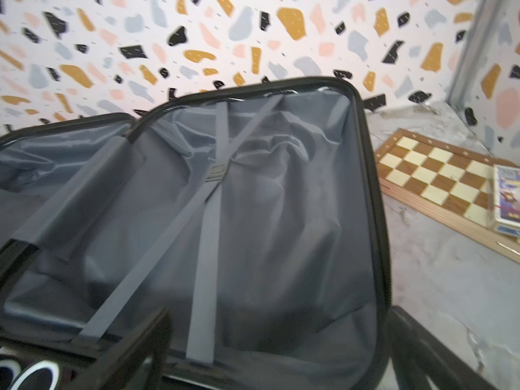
What is the distance that the fingertips are from the wooden chessboard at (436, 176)? Report lengths in metres. 0.314
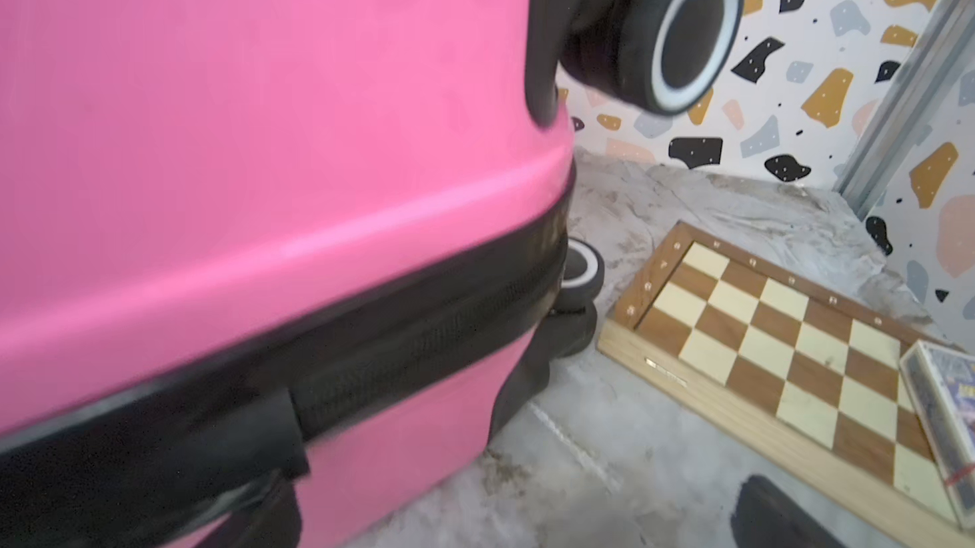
What is the distance that the fingertips are from the suitcase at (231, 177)? Report lengths in metres. 0.082
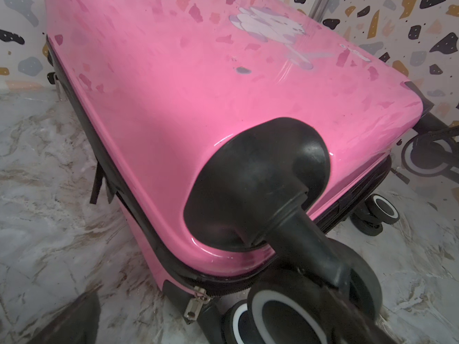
What is the distance that the fingertips are from the black wheel at (245, 342)? Report lengths in metres. 0.161
